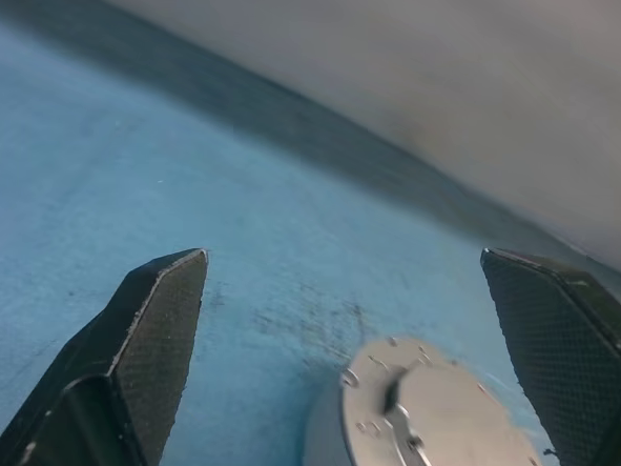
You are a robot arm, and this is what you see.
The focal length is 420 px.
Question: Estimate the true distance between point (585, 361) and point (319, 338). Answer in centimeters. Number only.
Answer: 18.8

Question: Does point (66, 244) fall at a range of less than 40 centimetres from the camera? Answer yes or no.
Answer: Yes

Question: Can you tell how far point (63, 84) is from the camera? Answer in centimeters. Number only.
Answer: 31.1

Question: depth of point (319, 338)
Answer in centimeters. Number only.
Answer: 24.7

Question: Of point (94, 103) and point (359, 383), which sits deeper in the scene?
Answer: point (94, 103)

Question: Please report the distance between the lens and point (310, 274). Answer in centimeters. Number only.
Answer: 29.1

